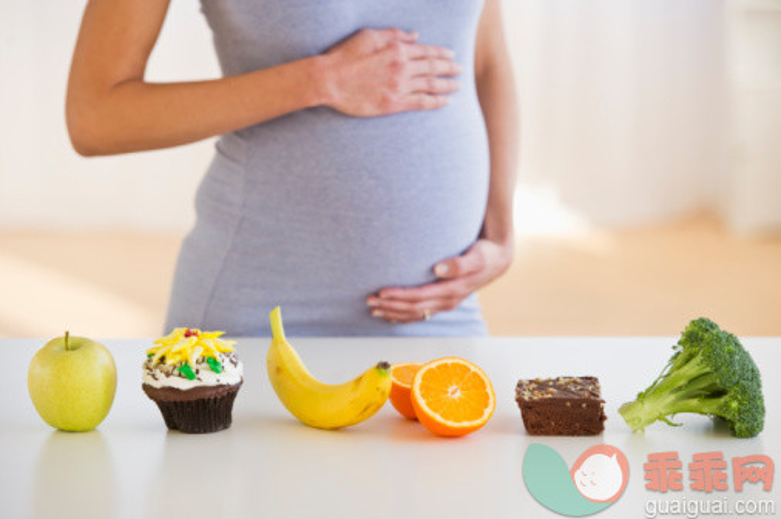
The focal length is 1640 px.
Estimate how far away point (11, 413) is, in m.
1.432
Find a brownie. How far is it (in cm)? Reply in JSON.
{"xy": [561, 405], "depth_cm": 134.9}
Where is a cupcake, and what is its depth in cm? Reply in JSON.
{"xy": [193, 379], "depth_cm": 134.2}
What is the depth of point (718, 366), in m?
1.352
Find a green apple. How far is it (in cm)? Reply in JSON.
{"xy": [73, 383], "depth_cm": 135.6}
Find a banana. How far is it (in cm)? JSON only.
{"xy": [318, 393], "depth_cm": 138.3}
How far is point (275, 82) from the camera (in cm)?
178.0
